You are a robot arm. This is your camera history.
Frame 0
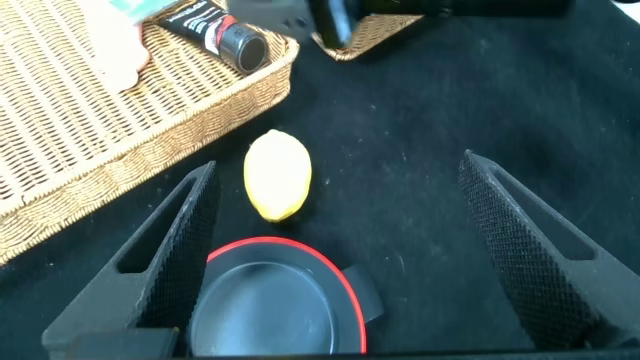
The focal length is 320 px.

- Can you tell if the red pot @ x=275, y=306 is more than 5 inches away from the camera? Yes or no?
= yes
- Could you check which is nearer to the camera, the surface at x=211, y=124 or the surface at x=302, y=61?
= surface at x=211, y=124
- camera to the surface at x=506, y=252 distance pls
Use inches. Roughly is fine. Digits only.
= 4
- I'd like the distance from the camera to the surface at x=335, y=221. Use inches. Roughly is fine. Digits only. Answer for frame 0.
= 13
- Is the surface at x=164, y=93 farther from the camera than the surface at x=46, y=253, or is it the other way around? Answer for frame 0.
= surface at x=164, y=93
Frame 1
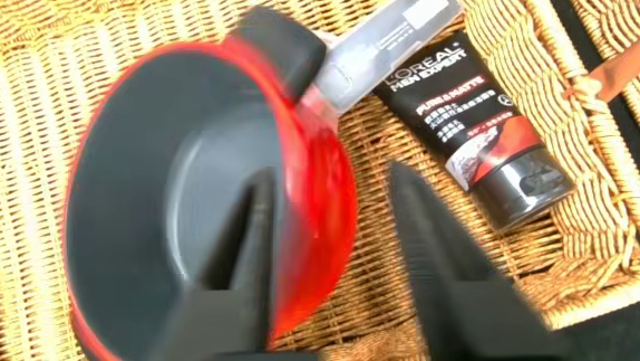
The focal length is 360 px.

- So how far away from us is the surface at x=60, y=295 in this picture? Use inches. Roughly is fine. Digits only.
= 9
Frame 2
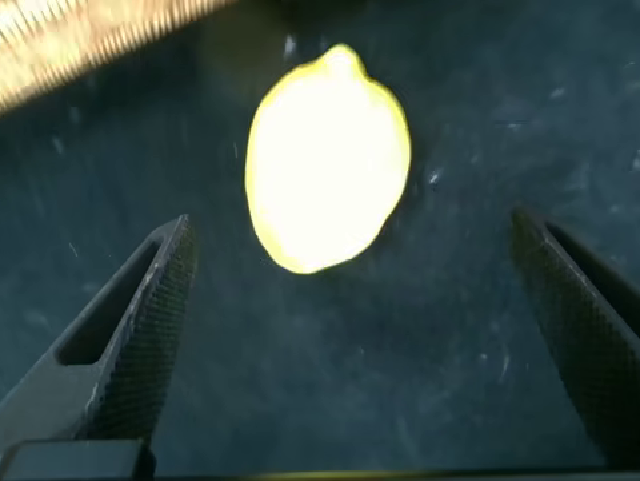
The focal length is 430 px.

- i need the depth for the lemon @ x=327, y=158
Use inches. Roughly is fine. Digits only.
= 6
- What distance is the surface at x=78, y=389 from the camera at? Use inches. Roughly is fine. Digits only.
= 3
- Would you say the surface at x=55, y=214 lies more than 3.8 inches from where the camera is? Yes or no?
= yes
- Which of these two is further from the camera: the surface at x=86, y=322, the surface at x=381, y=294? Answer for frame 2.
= surface at x=381, y=294
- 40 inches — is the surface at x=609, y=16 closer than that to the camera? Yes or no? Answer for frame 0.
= yes
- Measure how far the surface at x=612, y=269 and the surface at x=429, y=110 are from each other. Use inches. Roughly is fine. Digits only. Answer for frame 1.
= 5
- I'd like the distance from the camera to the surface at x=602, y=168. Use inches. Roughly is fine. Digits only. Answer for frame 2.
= 8
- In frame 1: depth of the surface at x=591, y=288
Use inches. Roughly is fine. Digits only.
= 7
